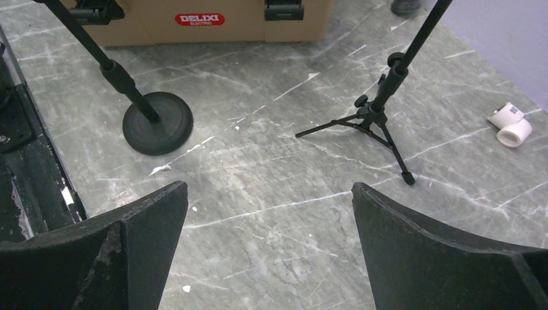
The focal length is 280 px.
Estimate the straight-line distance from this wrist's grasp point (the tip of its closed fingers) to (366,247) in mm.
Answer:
56

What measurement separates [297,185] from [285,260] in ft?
0.358

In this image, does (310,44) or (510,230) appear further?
(310,44)

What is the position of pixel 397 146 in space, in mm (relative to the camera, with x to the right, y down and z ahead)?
(190, -12, 451)

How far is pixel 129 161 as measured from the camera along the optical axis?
0.435 metres

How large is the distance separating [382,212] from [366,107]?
1.021 ft

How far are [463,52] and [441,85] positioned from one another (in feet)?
0.306

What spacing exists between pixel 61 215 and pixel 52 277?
438 mm

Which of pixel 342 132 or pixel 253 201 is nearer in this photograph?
pixel 253 201

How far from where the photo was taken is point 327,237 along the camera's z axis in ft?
1.311

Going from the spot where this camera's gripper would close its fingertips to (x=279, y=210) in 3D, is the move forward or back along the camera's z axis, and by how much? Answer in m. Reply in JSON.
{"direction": "forward", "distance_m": 0.263}

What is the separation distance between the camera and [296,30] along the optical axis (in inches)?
18.88

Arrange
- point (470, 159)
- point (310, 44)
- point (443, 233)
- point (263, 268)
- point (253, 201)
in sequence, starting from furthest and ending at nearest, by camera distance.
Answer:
point (310, 44), point (470, 159), point (253, 201), point (263, 268), point (443, 233)

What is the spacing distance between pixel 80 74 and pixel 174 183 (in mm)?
481

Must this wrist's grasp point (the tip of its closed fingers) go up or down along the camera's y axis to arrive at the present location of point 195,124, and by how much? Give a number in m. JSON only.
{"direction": "up", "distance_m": 0.067}

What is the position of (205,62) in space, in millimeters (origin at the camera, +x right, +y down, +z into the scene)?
(-131, -163, 501)

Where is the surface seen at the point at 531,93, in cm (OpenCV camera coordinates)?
(44.1, -10.4, 48.4)

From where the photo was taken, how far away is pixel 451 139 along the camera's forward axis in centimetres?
45.6

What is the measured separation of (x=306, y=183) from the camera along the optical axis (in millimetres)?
427

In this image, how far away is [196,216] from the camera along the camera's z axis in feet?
1.336

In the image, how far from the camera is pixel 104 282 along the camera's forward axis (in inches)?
3.18

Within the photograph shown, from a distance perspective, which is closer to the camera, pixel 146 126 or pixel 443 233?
pixel 443 233

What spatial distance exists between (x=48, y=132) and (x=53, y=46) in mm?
179

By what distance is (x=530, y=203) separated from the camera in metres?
0.421

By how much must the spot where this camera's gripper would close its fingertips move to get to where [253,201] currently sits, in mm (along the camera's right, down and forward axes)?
(-32, 52, 267)

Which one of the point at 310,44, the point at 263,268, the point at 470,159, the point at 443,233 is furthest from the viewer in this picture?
the point at 310,44

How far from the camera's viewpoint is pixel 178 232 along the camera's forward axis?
5.48 inches
